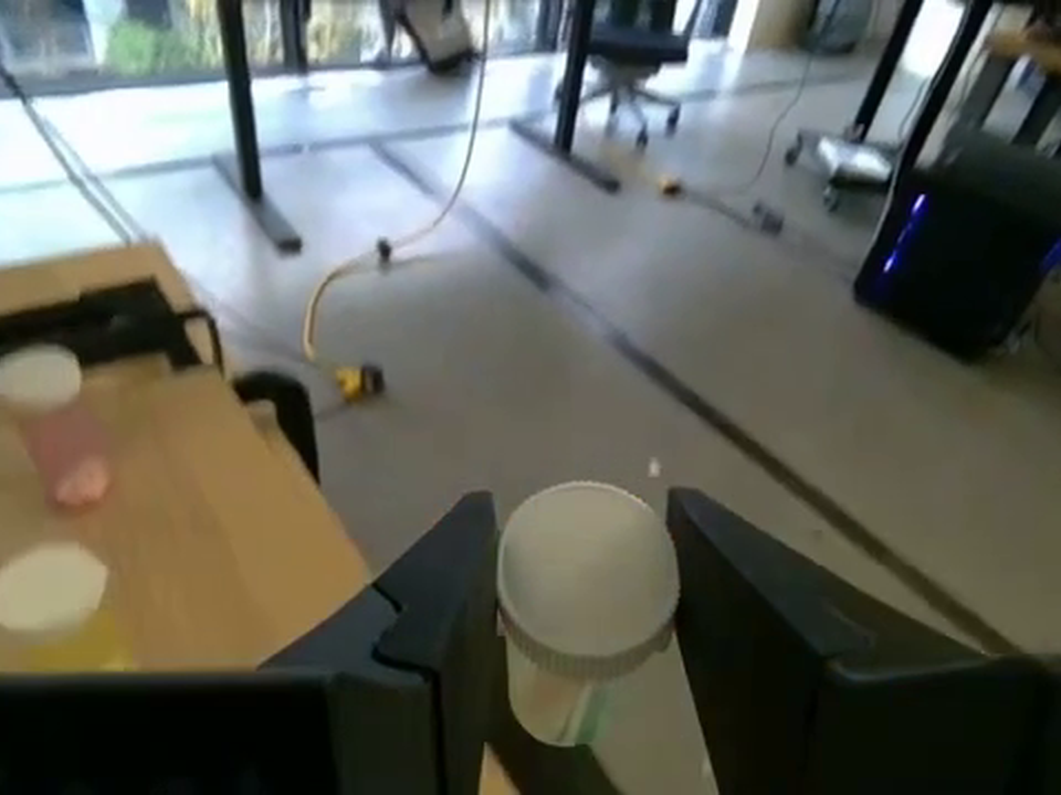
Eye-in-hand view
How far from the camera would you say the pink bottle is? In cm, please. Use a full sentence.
The depth of the pink bottle is 24.0 cm.
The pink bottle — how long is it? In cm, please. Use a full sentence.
The actual length of the pink bottle is close to 6.5 cm.
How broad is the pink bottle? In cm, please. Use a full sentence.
Measured across, the pink bottle comes to 2.4 cm.
